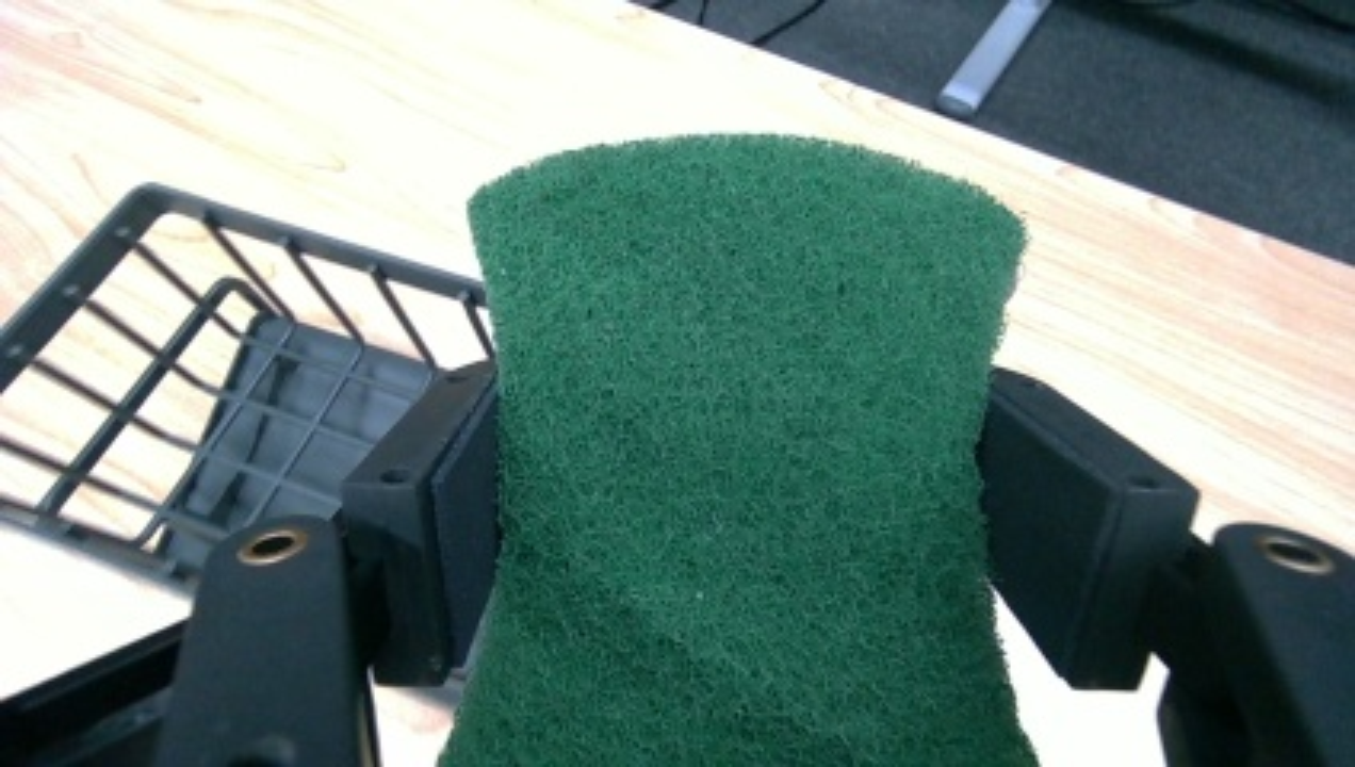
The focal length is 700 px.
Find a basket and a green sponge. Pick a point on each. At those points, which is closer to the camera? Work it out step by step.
Basket: at (301, 327), depth ≈ 24.4 cm
Green sponge: at (749, 282), depth ≈ 8.3 cm
Comparison: 8.3 < 24.4
Answer: green sponge
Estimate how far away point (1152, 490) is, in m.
0.07
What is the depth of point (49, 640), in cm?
23.2
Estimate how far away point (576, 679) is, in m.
0.08
